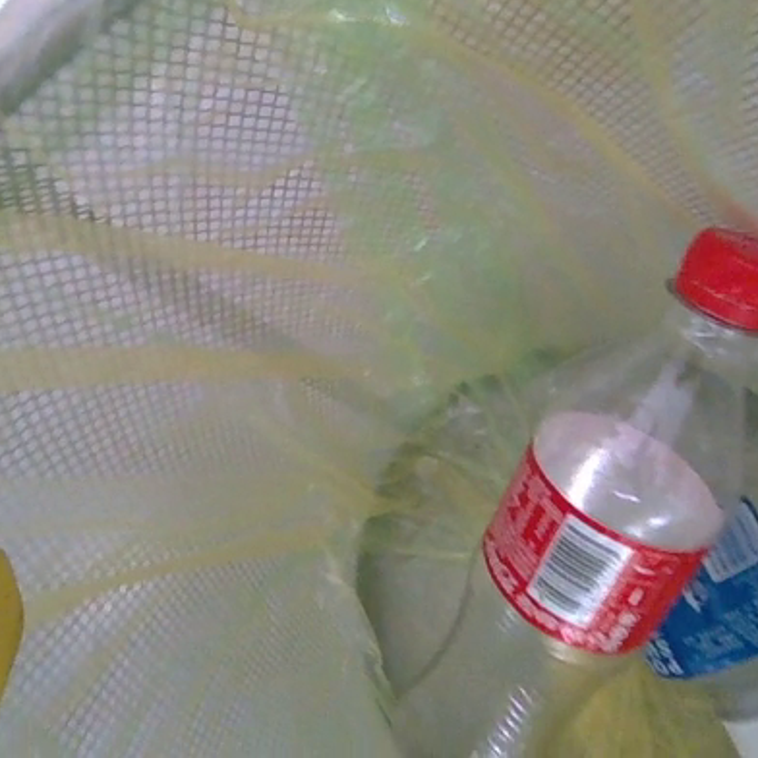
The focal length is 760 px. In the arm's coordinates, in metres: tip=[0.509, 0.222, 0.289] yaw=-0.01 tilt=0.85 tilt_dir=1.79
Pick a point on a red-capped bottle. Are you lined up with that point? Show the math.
Red-capped bottle: at (625, 488)
Spot straight below the gripper: (524, 582)
Gap right in the image ≈ 0.032 m
Gap up in the image ≈ 0.025 m
Image right, in the arm's axes = (cos(yaw), sin(yaw)) = (cos(-0.01), sin(-0.01)) = (1.000, -0.010)
Image up, in the arm's axes = (-sin(yaw), cos(yaw)) = (0.010, 1.000)
Move = gap right · image right + gap up · image up = 0.032 · (1.000, -0.010) + 0.025 · (0.010, 1.000) = (0.032, 0.025) m
New position = tip + move = (0.509, 0.222) + (0.032, 0.025) = (0.541, 0.247) m
Length of the move = √(0.032² + 0.025²) = 0.041 m
Lined up (within 0.02 m)? 0.041 ≥ 0.02, so no
